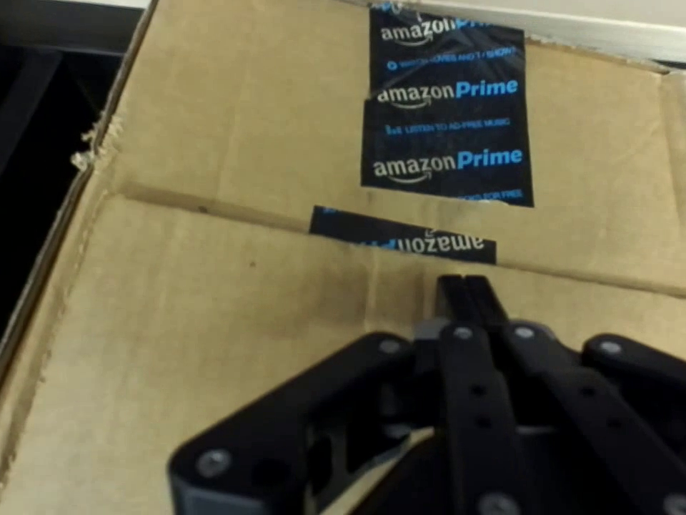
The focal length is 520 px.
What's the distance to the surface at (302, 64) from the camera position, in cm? 20.3 centimetres
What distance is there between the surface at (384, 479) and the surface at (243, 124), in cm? 14.2 centimetres
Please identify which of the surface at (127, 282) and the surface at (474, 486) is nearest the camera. the surface at (474, 486)
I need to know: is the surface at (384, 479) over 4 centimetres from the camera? yes
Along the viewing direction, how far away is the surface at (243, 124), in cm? 19.1 centimetres
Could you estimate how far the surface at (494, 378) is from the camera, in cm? 10.1 centimetres
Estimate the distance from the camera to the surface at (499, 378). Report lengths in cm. 10.1 centimetres
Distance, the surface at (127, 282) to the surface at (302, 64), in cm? 10.4 centimetres
